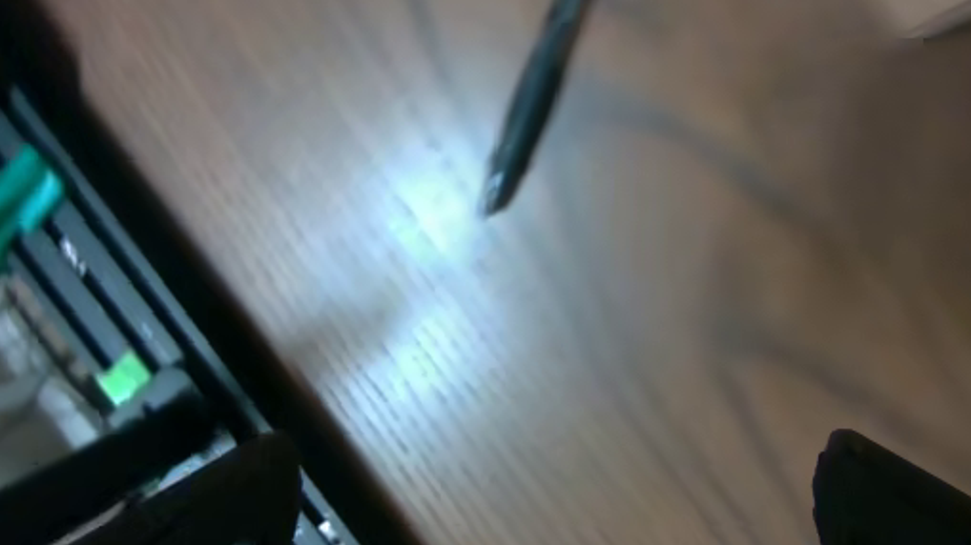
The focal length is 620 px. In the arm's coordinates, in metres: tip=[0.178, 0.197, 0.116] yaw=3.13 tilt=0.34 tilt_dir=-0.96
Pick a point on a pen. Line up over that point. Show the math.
Pen: pixel (538, 90)
Where the gripper would land: (627, 300)
Error right in the picture ≈ -0.032 m
Error up in the picture ≈ 0.073 m
Picture right, in the arm's axes = (cos(yaw), sin(yaw)) = (cos(3.13), sin(3.13)) = (-1.000, 0.012)
Picture up, in the arm's axes = (-sin(yaw), cos(yaw)) = (-0.012, -1.000)
Move = error right × picture right + error up × picture up = -0.032 × (-1.000, 0.012) + 0.073 × (-0.012, -1.000) = (0.031, -0.073) m
Goal = tip + move = (0.178, 0.197) + (0.031, -0.073) = (0.209, 0.124) m
Length of the move = √(0.031² + (-0.073)²) = 0.079 m
Lined up already (within 0.02 m)? 0.079 ≥ 0.02, so no
